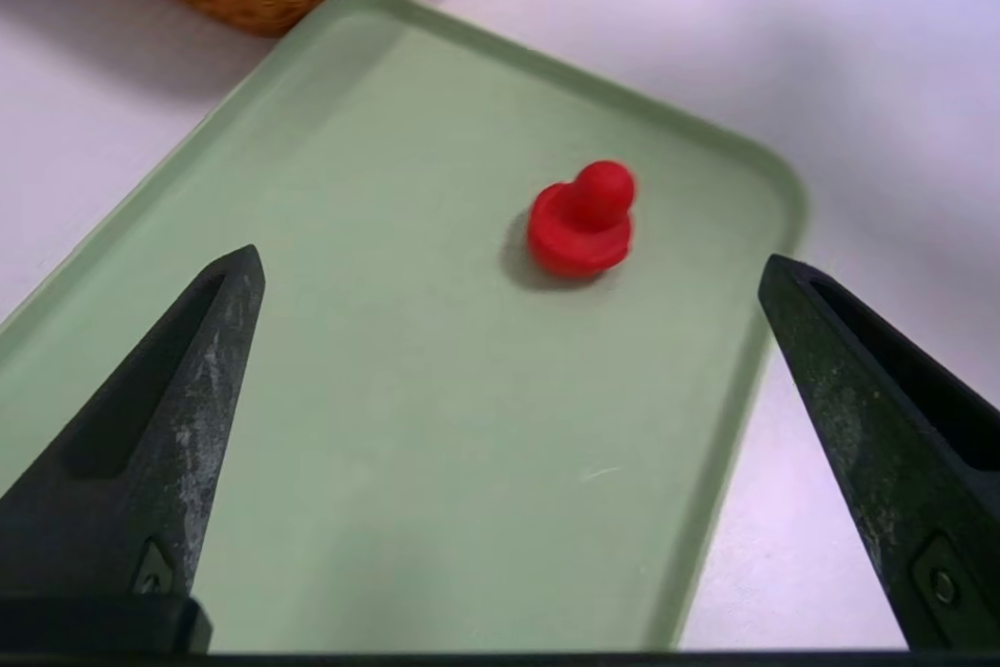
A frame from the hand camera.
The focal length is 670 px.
Report the point-to-point distance between the red rubber duck at (578, 232) and the green tray at (490, 415). Use inches. Reply in plain English. Best guess: 3.3 inches.
Find the true width of the red rubber duck. Use inches. Reply in plain English. My estimate is 1.7 inches.
The green tray is how far from the camera (inches)? Reply in plain English. 10.3 inches.
camera to the red rubber duck distance pls
Use inches. Reply in plain English. Estimated at 11.0 inches.
